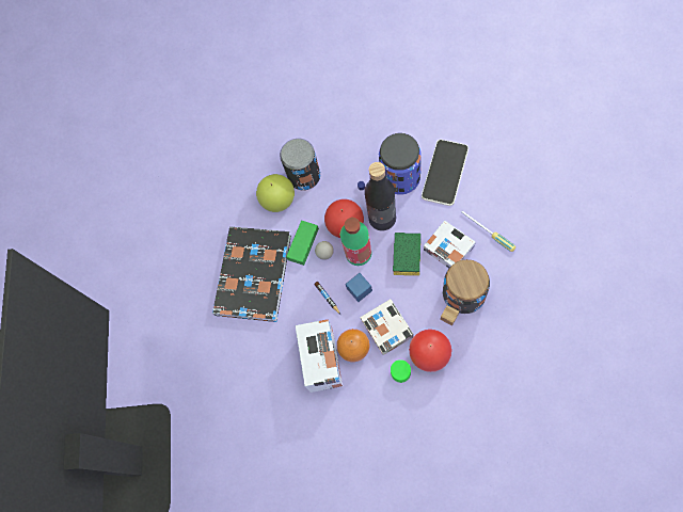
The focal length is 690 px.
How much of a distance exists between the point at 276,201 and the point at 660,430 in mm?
875

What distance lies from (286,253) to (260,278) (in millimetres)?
80

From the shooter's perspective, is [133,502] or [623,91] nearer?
[133,502]

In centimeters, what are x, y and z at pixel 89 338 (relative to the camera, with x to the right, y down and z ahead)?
(-45.6, 15.0, 123.8)

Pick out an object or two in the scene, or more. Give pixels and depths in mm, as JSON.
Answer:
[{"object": "sponge", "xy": [407, 254], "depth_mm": 1420}, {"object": "jar", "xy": [465, 286], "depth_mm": 1315}, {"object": "can", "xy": [300, 163], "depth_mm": 1428}]

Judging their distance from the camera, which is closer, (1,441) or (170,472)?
(1,441)

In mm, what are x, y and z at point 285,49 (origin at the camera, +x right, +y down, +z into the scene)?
(-136, -502, 1664)

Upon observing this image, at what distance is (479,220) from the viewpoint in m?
1.463

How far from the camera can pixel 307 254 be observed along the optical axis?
146.7cm

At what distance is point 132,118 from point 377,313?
0.767m

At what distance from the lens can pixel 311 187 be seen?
151.8 centimetres

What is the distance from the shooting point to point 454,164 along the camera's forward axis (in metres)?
1.504

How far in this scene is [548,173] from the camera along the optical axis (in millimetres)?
1484

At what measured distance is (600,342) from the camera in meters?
1.349

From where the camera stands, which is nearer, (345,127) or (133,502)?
(133,502)

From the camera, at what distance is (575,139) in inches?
59.24

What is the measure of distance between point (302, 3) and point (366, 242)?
27.93 inches

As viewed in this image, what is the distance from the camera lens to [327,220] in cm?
143.2
